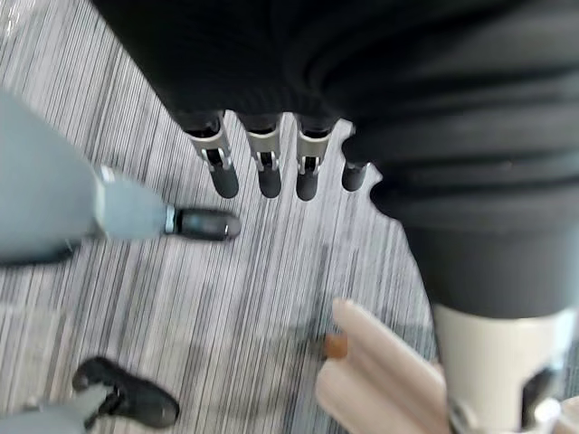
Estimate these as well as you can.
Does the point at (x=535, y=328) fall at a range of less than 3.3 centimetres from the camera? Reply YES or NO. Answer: NO
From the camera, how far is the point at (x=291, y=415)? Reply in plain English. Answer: Roughly 59 centimetres.
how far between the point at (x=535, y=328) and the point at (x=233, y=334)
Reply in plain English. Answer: About 59 centimetres apart.
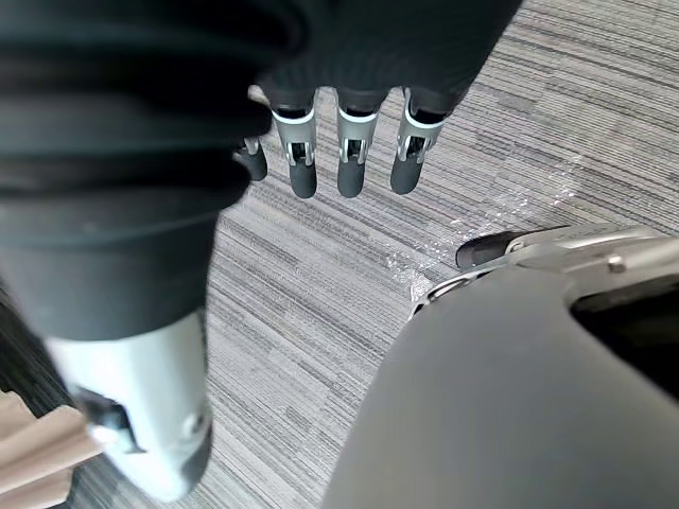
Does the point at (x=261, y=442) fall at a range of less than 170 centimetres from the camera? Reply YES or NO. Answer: YES
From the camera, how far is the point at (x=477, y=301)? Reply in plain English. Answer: Roughly 14 centimetres.
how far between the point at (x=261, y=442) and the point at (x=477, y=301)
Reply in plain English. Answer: About 72 centimetres apart.
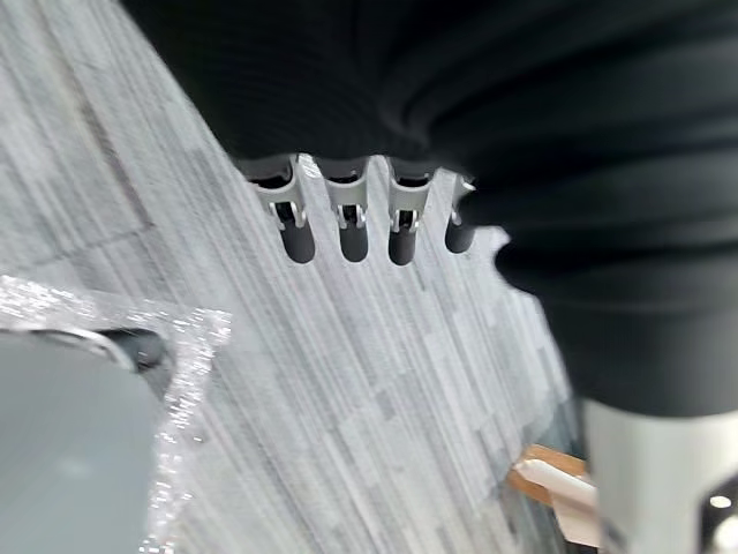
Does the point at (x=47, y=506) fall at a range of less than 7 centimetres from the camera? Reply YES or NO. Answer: NO
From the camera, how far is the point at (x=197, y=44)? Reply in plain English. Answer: Roughly 6 centimetres.
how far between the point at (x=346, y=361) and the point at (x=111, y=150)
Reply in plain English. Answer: About 48 centimetres apart.
